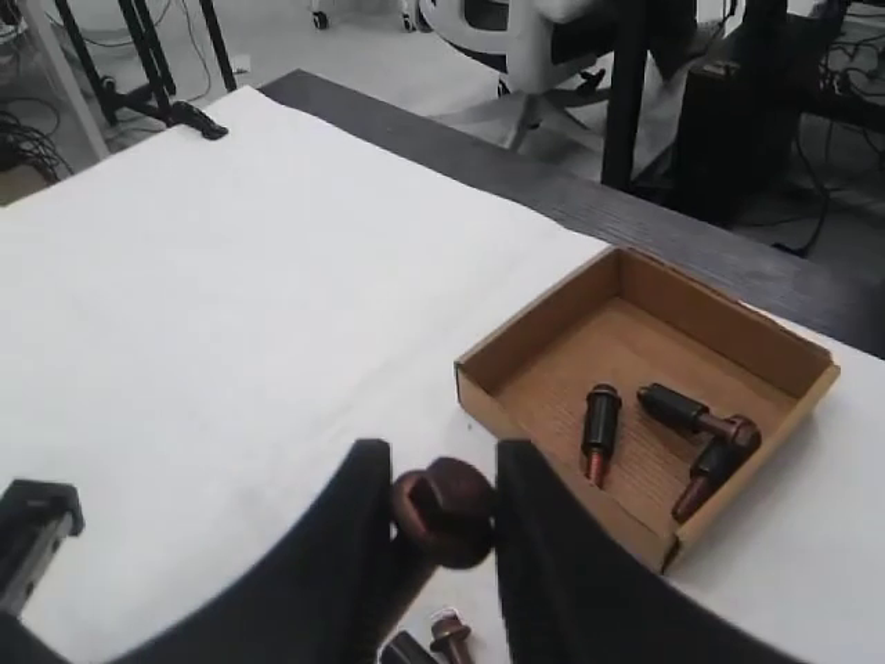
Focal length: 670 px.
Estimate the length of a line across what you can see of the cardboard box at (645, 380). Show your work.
Physical size ≈ 15.8 cm
Endpoints: (545, 293), (754, 474)
Size in pixels = √((754 - 545)² + (474 - 293)²) = 276 px
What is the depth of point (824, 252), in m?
1.592
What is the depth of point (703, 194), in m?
1.631
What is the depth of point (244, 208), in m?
0.588
